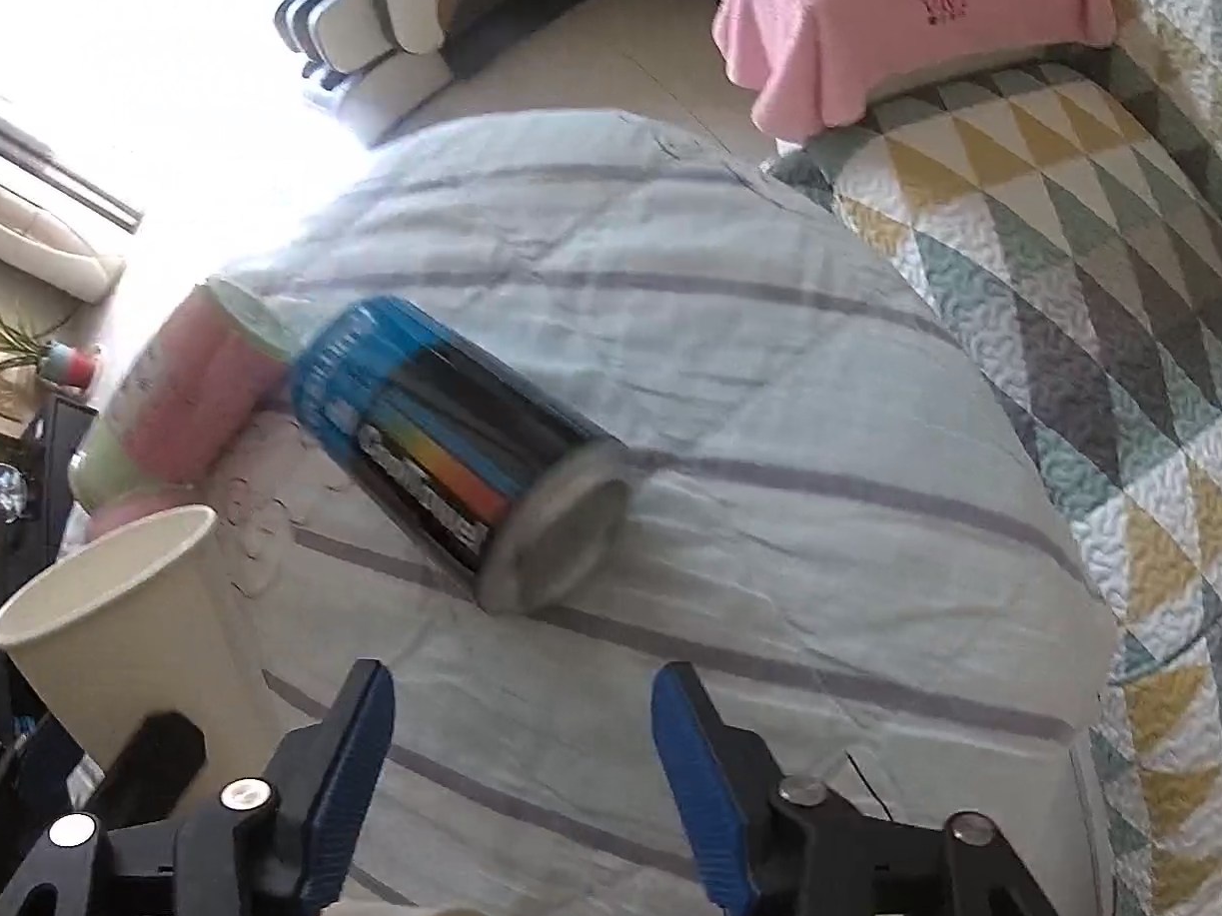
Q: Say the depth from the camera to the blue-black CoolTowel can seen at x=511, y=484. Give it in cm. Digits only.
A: 15.9
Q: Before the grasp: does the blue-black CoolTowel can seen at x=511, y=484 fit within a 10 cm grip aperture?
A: Yes.
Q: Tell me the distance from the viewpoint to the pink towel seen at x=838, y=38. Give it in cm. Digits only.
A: 42.0
